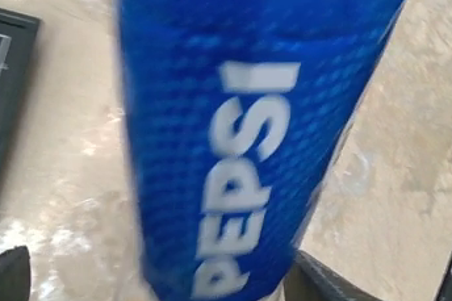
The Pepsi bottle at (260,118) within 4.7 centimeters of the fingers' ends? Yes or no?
No.
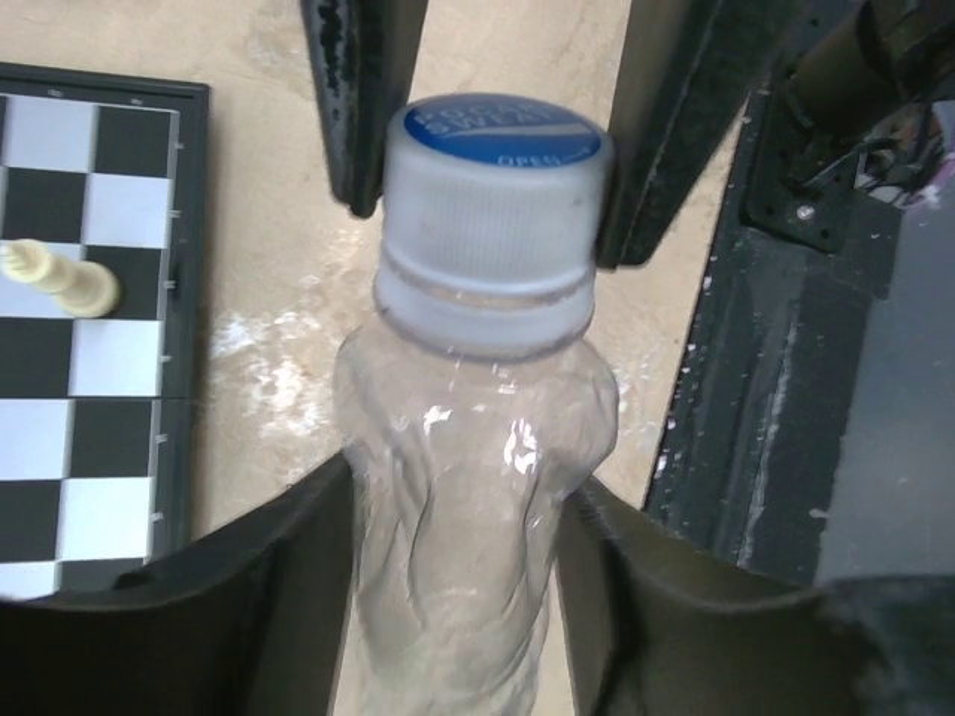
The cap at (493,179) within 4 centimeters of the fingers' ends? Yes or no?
No.
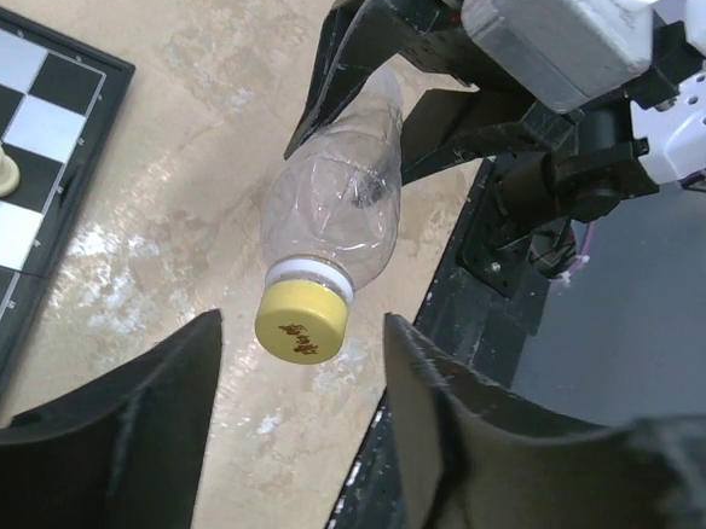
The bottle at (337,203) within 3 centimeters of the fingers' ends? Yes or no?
No.
